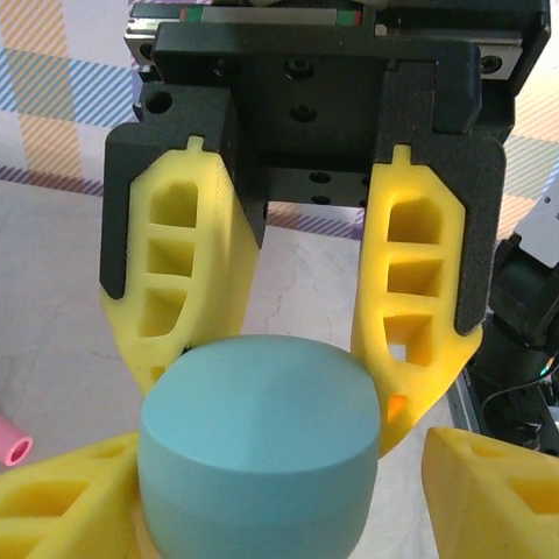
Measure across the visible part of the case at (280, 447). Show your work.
True span ~ 3.5 cm
Endpoints: (139, 447), (377, 447)
Span in pixels = 377 - 139 = 238 px
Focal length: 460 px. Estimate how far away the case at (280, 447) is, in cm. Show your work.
Depth = focal length * true span / span in pixels = 460 * 3.5 / 238 = 6.8 cm
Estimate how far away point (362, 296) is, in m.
0.092
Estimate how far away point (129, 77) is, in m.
0.635
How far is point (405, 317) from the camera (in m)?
0.092
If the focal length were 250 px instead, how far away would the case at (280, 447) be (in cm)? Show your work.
Depth = focal length * true span / span in pixels = 250 * 3.5 / 238 = 3.7 cm
